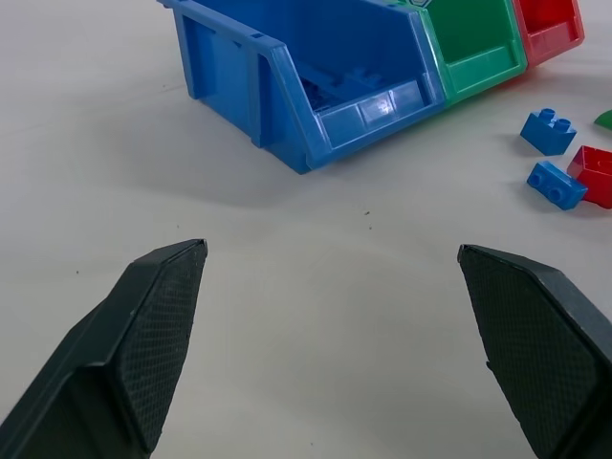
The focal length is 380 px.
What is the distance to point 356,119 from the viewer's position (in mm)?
222

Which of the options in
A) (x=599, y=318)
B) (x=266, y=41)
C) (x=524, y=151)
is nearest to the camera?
(x=599, y=318)

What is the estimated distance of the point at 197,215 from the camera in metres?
0.212

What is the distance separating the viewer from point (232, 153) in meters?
0.258

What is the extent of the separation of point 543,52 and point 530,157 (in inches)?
5.48

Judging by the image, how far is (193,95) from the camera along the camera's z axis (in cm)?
29.8

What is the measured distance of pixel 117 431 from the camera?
6.1 centimetres

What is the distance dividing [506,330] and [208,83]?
0.893 ft

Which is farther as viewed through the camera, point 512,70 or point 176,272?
point 512,70

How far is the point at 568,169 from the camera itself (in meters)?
0.244

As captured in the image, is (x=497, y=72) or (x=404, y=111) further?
(x=497, y=72)

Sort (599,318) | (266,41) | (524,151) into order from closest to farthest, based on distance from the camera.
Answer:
(599,318) < (266,41) < (524,151)

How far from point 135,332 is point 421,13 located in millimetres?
268

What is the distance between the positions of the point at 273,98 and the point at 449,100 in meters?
0.128

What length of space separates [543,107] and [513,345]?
32.5cm

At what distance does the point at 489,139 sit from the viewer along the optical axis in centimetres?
28.3

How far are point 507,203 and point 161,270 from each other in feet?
0.716

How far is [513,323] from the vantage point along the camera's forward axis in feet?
0.252

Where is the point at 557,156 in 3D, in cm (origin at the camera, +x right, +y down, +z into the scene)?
(18.3, -5.5, 26.9)

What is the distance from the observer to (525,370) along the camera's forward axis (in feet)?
0.237

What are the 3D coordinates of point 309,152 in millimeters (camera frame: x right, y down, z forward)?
(2, -44, 209)

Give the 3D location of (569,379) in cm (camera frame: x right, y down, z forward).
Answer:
(4.4, 2.5, 6.2)
